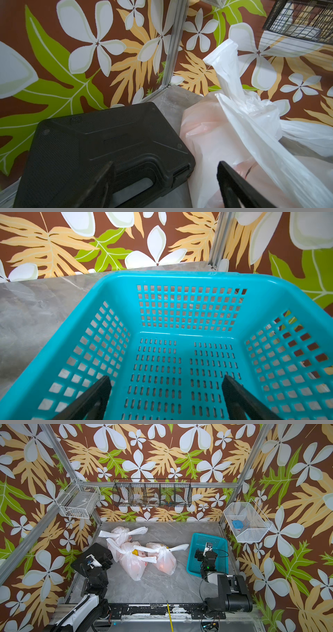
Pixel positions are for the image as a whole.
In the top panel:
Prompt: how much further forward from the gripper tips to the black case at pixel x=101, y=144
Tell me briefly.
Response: About 8 cm along the axis.

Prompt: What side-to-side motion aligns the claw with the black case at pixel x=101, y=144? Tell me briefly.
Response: Probably 11 cm to the left.

